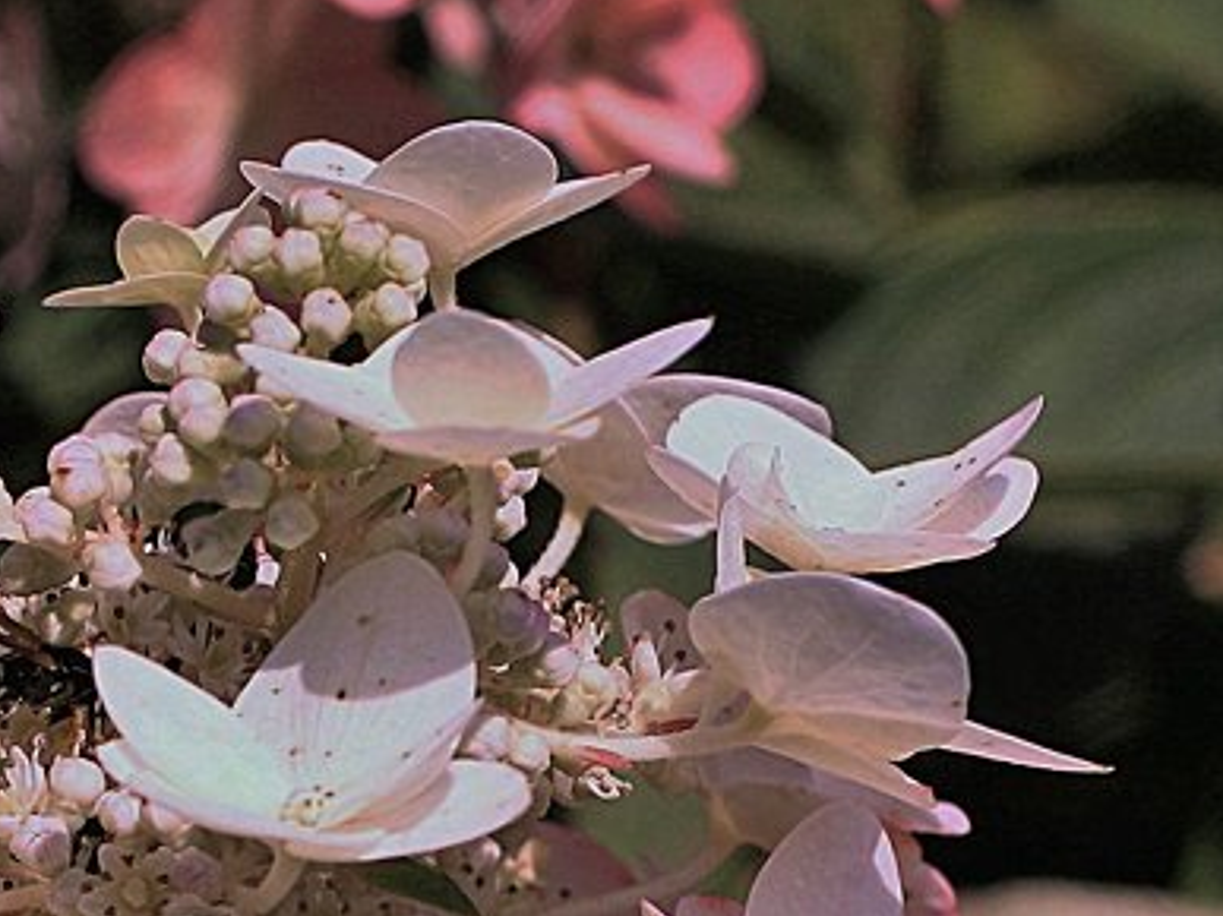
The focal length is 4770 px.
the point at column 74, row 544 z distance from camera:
8.3 inches.
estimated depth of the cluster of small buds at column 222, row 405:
8.1 inches.
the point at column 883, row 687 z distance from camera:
8.0 inches.
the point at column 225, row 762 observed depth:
7.9 inches.
